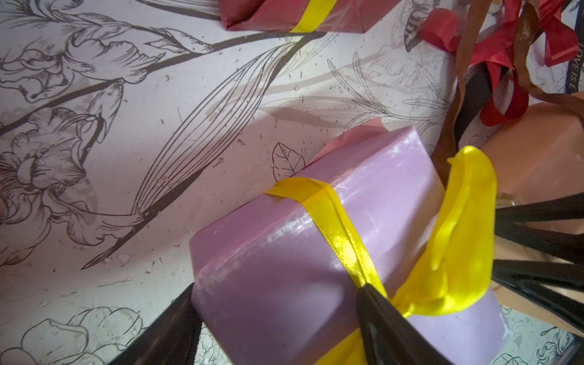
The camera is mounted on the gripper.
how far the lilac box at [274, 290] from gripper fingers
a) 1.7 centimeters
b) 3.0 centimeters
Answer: a
